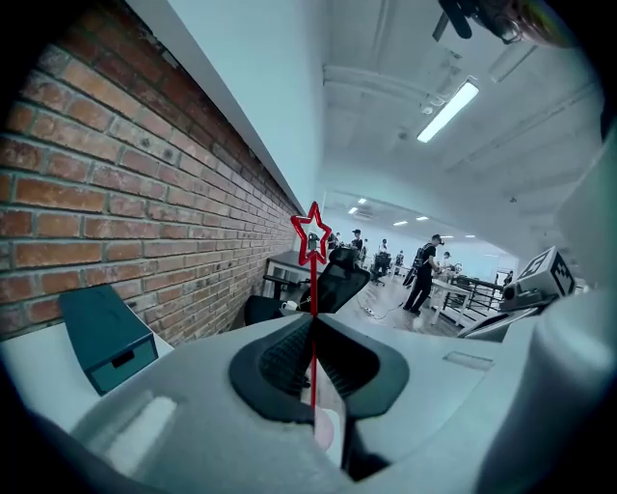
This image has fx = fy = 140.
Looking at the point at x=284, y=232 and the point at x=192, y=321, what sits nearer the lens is the point at x=192, y=321.
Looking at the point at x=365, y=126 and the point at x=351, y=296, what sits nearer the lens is the point at x=351, y=296.
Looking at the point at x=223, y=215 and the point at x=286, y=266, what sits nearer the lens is the point at x=223, y=215.
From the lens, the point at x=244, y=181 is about 74 centimeters away.
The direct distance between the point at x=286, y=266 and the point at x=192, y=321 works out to 99 centimeters.
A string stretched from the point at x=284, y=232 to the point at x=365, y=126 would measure 222 centimeters.
